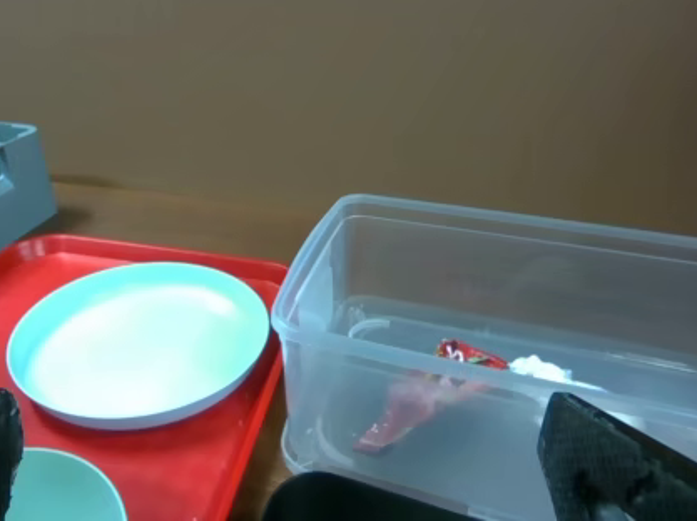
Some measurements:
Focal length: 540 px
The plate near (139, 343), left or right of the fingertips, and how much in metres? Use signs: + is right. -0.107
Along the gripper's pointing direction, would the plate near (139, 343) lie beyond a 0.1 m advance? yes
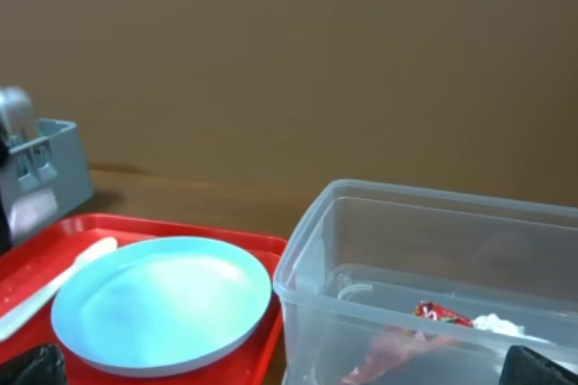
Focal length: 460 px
The white spoon near (4, 326), left or right of the fingertips, and how much in metres? Count right as positive. -0.230
Along the gripper's pointing direction, would the blue plate near (161, 307) lie beyond a 0.1 m advance? yes
